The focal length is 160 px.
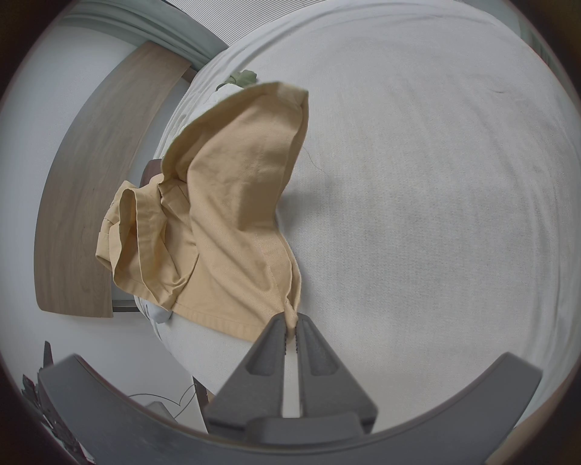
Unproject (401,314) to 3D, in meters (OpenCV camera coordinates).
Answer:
(0.084, 0.061, 0.094)

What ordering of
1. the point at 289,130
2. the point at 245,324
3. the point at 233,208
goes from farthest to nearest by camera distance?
the point at 245,324
the point at 233,208
the point at 289,130

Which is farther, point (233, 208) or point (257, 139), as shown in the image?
point (233, 208)

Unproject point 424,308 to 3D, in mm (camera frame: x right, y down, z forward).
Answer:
(99, 55, 86)

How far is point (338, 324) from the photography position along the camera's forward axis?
0.116m

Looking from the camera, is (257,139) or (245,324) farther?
(245,324)

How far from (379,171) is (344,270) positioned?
9.0 centimetres

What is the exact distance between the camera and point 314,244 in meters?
0.139

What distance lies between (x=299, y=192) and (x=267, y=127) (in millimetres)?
72

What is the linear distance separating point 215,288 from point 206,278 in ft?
0.069

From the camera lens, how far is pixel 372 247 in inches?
4.52

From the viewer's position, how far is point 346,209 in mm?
130

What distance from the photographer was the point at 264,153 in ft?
0.325

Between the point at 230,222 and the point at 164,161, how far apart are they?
4.11 inches

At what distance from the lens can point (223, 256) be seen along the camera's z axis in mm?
133

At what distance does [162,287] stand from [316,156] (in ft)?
0.961

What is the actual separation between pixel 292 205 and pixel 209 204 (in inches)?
3.10

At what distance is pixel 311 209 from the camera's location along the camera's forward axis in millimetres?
146

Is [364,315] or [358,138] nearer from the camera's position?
[364,315]

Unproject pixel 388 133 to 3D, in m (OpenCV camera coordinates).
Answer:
(0.092, -0.093, 0.117)

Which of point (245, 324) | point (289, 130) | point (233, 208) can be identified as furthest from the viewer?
point (245, 324)

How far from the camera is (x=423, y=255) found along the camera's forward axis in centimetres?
9.5

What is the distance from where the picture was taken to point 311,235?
0.466 ft
